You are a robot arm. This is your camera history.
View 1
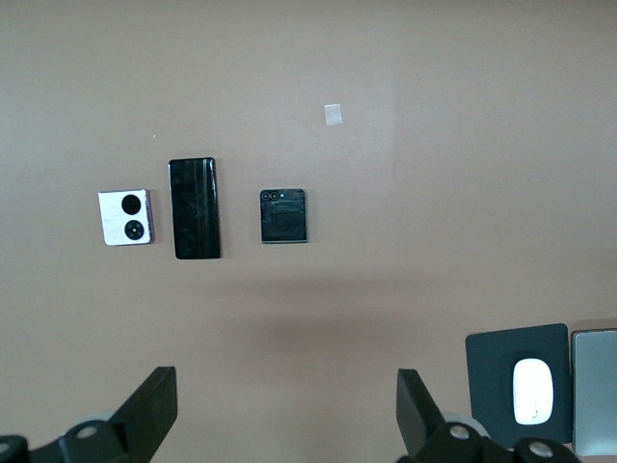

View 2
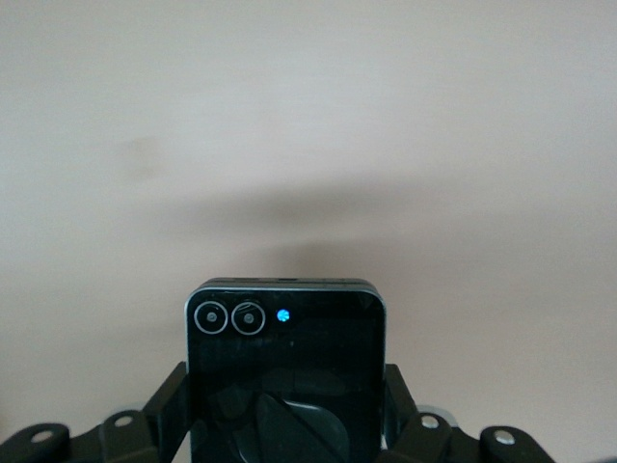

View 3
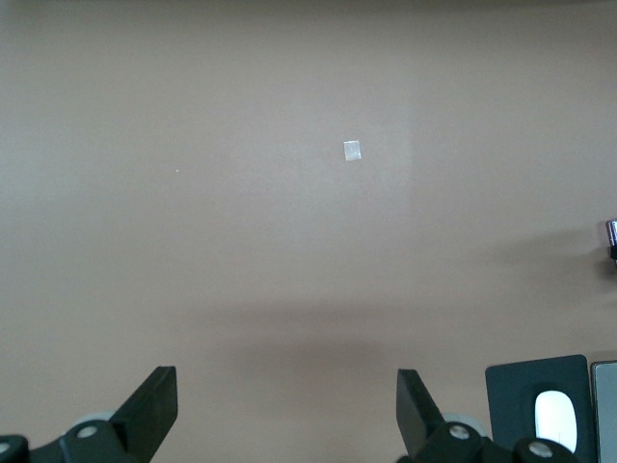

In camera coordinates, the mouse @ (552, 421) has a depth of 580 mm.
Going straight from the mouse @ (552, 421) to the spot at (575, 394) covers 58 mm.
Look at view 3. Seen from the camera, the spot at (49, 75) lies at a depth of 590 mm.
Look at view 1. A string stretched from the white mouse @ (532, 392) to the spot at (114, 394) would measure 689 mm.
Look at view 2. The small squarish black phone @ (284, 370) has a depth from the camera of 133 mm.
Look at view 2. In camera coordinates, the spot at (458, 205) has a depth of 289 mm.
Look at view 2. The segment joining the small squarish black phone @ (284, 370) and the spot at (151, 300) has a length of 199 mm.
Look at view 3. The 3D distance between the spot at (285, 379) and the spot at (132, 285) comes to 292 mm.
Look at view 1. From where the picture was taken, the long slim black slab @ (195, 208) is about 582 mm away.
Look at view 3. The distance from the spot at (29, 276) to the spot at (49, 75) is 325 mm.
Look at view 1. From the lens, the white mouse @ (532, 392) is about 586 mm away.
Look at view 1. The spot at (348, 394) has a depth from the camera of 615 mm.
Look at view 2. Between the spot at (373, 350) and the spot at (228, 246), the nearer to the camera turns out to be the spot at (373, 350).
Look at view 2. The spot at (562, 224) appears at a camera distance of 296 mm.
